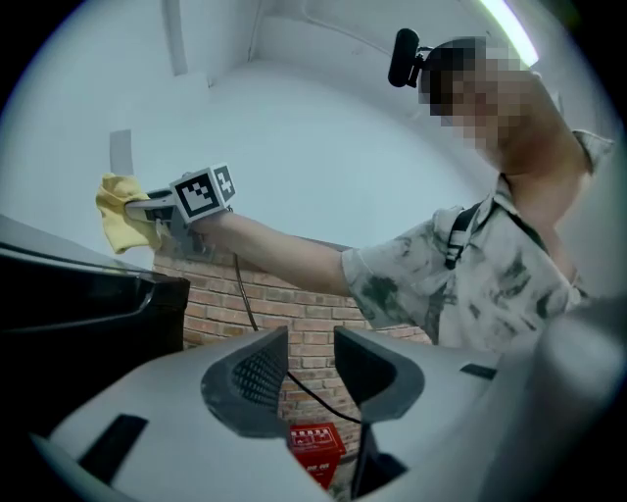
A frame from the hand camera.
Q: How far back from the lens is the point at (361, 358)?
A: Roughly 75 millimeters from the viewpoint.
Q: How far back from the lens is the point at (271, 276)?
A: Roughly 612 millimeters from the viewpoint.
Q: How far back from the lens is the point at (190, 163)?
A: Roughly 425 millimeters from the viewpoint.
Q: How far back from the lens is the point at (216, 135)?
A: Roughly 476 millimeters from the viewpoint.
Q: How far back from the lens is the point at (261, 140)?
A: Roughly 538 millimeters from the viewpoint.
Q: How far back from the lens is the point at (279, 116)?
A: Roughly 601 millimeters from the viewpoint.
